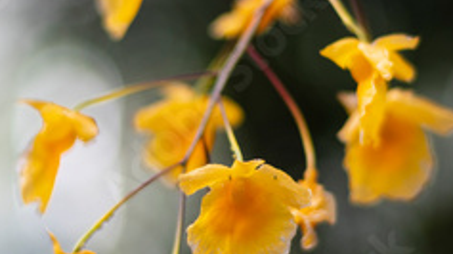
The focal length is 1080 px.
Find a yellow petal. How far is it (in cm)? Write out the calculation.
Pixel: (394, 148)
Edges: (352, 199), (431, 102)
Size in the image = sqrt((431 - 352)^2 + (199 - 102)^2) = 125 px
Real size ≈ 3.1 cm
Depth = focal length * real size / size in the image = 1080 * 3.1 / 125 = 26.8 cm
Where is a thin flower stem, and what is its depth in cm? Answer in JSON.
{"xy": [205, 123], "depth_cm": 23.1}
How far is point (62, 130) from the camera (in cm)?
23.6
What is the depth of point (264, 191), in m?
0.216
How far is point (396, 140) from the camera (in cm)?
27.1
